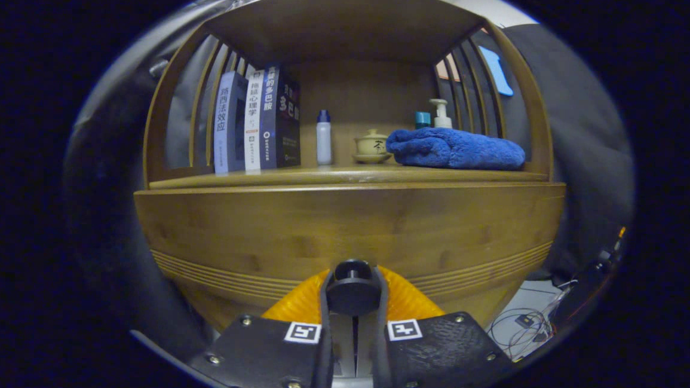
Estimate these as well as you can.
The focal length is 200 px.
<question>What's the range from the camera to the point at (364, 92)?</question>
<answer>46.9 centimeters</answer>
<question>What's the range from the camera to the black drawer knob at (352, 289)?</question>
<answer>11.2 centimeters</answer>
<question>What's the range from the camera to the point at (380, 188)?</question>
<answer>14.2 centimeters</answer>
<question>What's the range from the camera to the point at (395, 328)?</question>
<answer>6.2 centimeters</answer>
